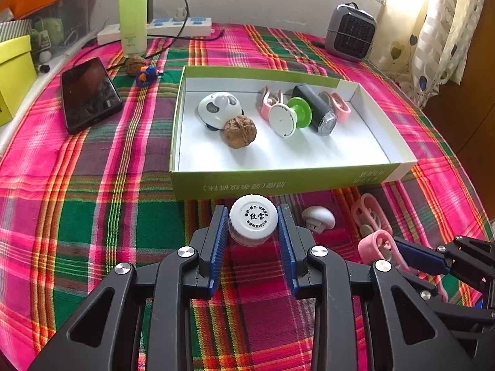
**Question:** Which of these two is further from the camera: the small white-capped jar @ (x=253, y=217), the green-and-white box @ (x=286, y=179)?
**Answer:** The green-and-white box.

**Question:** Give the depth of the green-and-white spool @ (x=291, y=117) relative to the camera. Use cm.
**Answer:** 19.0 cm.

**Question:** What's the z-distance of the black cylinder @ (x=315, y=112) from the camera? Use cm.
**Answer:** 21.7 cm.

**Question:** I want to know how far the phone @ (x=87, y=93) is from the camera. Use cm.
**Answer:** 19.8 cm.

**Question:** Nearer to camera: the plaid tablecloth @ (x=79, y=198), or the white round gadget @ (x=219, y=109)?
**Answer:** The plaid tablecloth.

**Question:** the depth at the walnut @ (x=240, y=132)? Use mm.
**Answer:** 180 mm.

